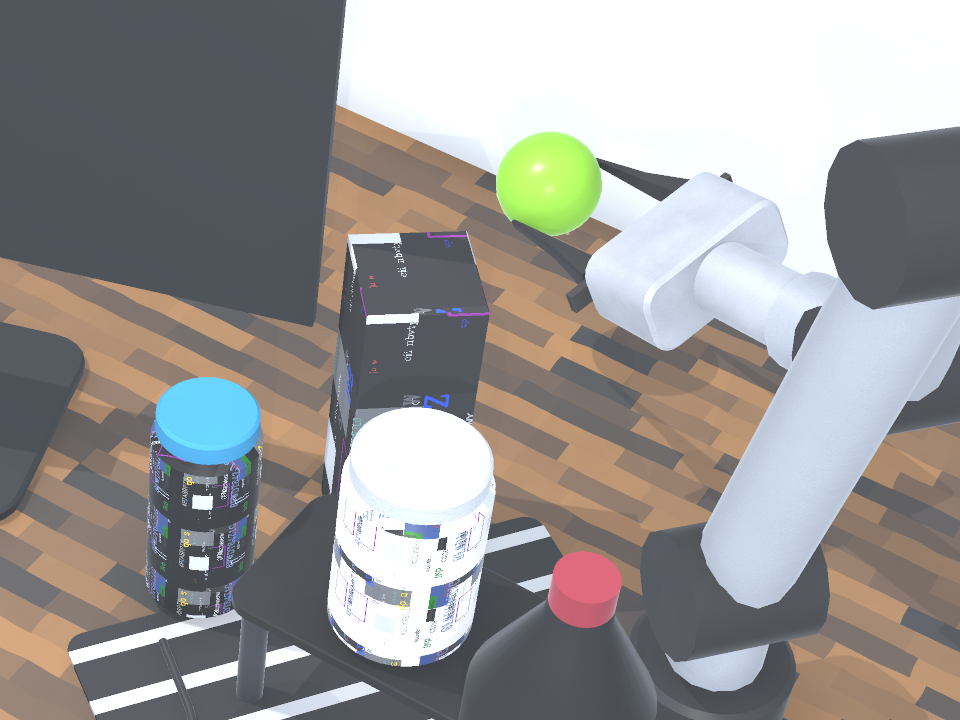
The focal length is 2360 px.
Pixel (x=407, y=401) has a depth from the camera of 133 centimeters.
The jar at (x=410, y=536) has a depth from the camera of 119 centimeters.
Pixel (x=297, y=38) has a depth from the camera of 123 centimeters.
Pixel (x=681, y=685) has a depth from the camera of 134 centimeters.
